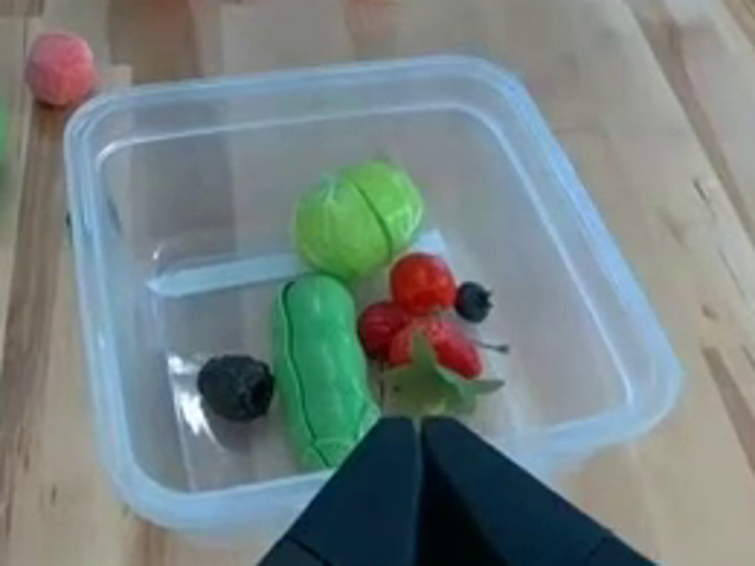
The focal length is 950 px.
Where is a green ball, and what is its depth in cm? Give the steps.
Pixel: (358, 222)
Edges: (305, 265), (408, 176)
Apparent size = √((408 - 305)² + (265 - 176)²) = 136 px
Actual size ≈ 5.3 cm
Distance from the camera = focal length × actual size / apparent size = 950 × 5.3 / 136 = 37.0 cm
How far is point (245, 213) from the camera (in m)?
0.39
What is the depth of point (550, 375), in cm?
34.8
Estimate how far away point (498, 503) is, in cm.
8.1
